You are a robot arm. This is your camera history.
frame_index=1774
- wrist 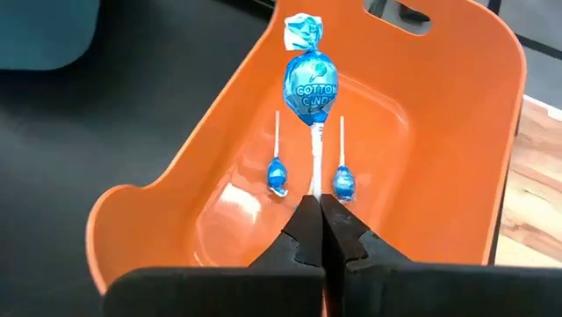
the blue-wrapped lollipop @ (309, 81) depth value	0.097 m
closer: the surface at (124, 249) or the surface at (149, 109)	The surface at (124, 249)
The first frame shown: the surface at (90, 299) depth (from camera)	0.219 m
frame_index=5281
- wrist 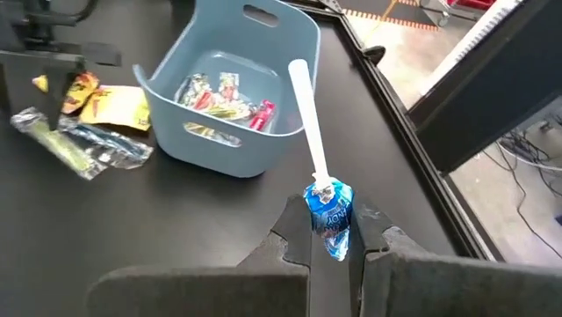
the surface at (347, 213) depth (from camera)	0.099 m
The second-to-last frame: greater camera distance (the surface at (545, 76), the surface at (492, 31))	The surface at (545, 76)
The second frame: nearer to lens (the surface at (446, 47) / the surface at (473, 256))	The surface at (473, 256)
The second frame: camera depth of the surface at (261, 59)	0.509 m
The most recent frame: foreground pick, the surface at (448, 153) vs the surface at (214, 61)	The surface at (214, 61)
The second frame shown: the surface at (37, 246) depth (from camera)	0.265 m
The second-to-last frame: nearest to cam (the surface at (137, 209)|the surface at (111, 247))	The surface at (111, 247)
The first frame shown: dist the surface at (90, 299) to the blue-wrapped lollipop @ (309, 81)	0.241 m
